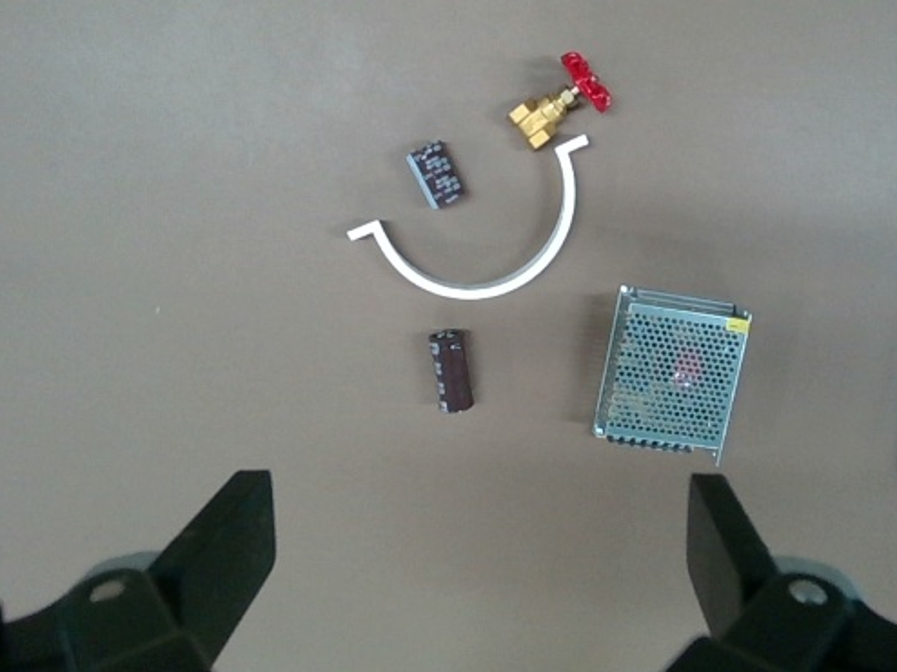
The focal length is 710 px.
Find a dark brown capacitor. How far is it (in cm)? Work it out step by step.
Location: (449, 345)
Opposite edges: (447, 331), (455, 411)
Apparent size = √((455 − 447)² + (411 − 331)²) = 80 px
Actual size ≈ 6.5 cm
Depth = focal length × actual size / apparent size = 710 × 6.5 / 80 = 57.7 cm
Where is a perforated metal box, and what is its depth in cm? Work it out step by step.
Location: (674, 345)
Opposite edges: (607, 360), (736, 385)
Apparent size = √((736 − 607)² + (385 − 360)²) = 131 px
Actual size ≈ 10.4 cm
Depth = focal length × actual size / apparent size = 710 × 10.4 / 131 = 56.4 cm
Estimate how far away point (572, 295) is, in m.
0.581
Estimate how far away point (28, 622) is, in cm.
10.6
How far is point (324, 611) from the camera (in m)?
0.605
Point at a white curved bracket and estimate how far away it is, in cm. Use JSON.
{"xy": [496, 287], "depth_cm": 55.3}
